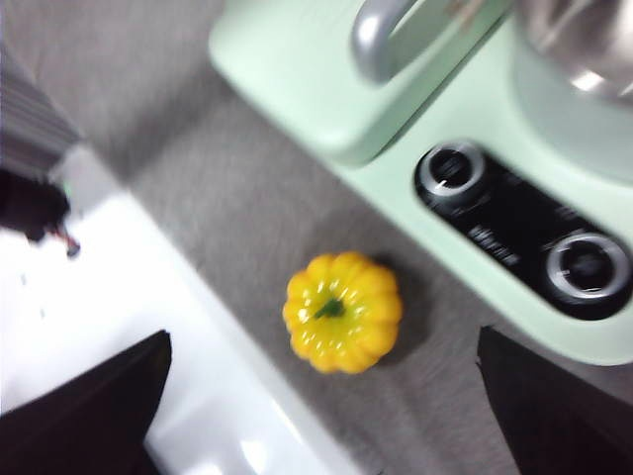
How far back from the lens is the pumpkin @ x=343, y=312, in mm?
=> Approximately 282 millimetres
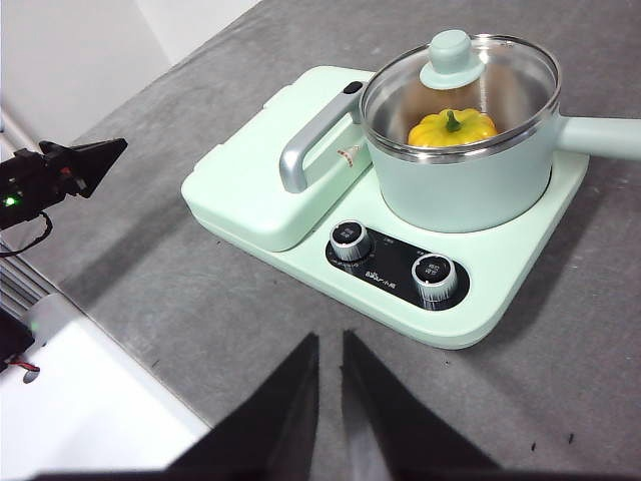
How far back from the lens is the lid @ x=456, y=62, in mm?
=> Approximately 341 millimetres
